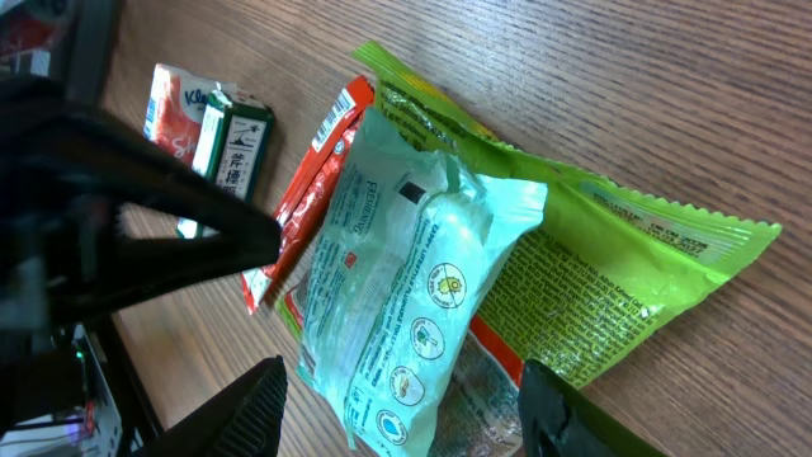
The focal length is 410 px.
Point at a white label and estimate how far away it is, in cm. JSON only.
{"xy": [343, 105], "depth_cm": 20.8}
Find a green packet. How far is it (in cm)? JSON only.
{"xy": [629, 254], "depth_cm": 11.8}
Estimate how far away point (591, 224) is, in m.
0.122
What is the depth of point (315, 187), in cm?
21.7
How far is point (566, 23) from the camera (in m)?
0.146
